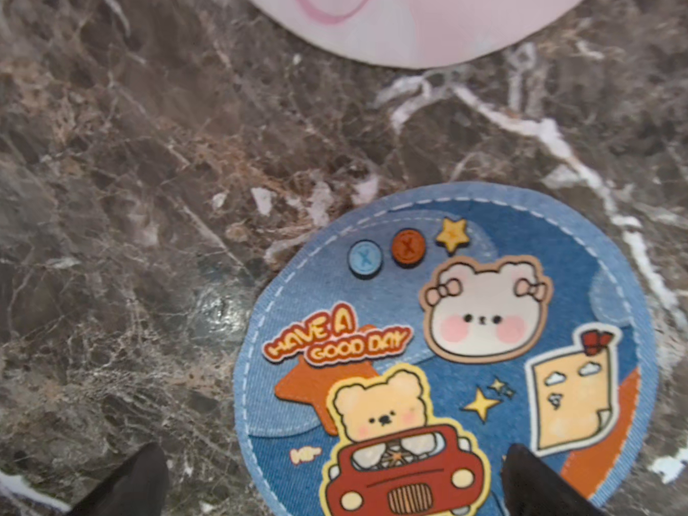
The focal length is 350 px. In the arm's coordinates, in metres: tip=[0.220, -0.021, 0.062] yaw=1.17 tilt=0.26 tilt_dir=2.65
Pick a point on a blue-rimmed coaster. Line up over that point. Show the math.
Blue-rimmed coaster: at (451, 331)
Spot straight below the gripper: (332, 364)
Error right in the picture ≈ 0.050 m
Error up in the picture ≈ 0.013 m
Picture right, in the arm's axes = (cos(yaw), sin(yaw)) = (cos(1.17), sin(1.17)) = (0.390, 0.921)
Picture up, in the arm's axes = (-sin(yaw), cos(yaw)) = (-0.921, 0.390)
Move = error right × picture right + error up × picture up = 0.050 × (0.390, 0.921) + 0.013 × (-0.921, 0.390) = (0.008, 0.051) m
Target = tip + move = (0.220, -0.021) + (0.008, 0.051) = (0.228, 0.030) m
Length of the move = √(0.008² + 0.051²) = 0.052 m
Lined up already (within 0.02 m)? 0.052 ≥ 0.02, so no
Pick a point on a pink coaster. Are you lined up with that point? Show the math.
Pink coaster: at (410, 14)
Spot straight below the gripper: (332, 364)
Error right in the picture ≈ 0.027 m
Error up in the picture ≈ 0.122 m
Picture right, in the arm's axes = (cos(yaw), sin(yaw)) = (cos(1.17), sin(1.17)) = (0.390, 0.921)
Picture up, in the arm's axes = (-sin(yaw), cos(yaw)) = (-0.921, 0.390)
Move = error right × picture right + error up × picture up = 0.027 × (0.390, 0.921) + 0.122 × (-0.921, 0.390) = (-0.102, 0.072) m
Target = tip + move = (0.220, -0.021) + (-0.102, 0.072) = (0.118, 0.051) m
Length of the move = √((-0.102)² + 0.072²) = 0.125 m
Lined up (within 0.02 m)? 0.125 ≥ 0.02, so no
